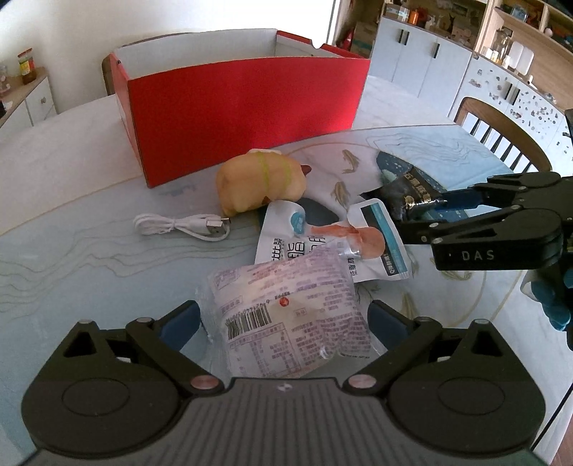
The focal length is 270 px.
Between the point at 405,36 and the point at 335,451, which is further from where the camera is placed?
the point at 405,36

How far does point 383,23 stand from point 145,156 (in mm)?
2718

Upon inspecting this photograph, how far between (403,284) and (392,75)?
2575 mm

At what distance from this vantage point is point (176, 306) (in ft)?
0.539

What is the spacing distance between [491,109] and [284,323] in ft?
3.627

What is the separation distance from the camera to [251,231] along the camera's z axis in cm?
21.2

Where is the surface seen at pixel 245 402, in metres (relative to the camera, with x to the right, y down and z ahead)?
(-0.009, 0.037, 0.052)

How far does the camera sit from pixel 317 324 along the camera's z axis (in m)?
0.128

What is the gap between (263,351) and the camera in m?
0.124

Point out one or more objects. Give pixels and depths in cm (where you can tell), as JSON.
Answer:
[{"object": "glass-topped table", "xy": [72, 251]}, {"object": "red box", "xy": [247, 118], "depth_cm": 24.1}]

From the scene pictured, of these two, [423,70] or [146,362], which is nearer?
[146,362]

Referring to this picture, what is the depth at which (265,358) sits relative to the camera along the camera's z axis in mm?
123

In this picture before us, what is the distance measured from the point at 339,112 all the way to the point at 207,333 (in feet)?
0.973

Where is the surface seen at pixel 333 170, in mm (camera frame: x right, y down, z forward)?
(53, -73, 279)

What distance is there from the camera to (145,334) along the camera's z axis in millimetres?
79

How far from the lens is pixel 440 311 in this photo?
18.3 cm

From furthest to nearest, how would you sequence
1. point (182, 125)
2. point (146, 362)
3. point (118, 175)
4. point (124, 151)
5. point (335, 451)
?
1. point (124, 151)
2. point (118, 175)
3. point (182, 125)
4. point (146, 362)
5. point (335, 451)

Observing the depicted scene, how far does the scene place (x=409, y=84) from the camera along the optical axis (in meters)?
1.911
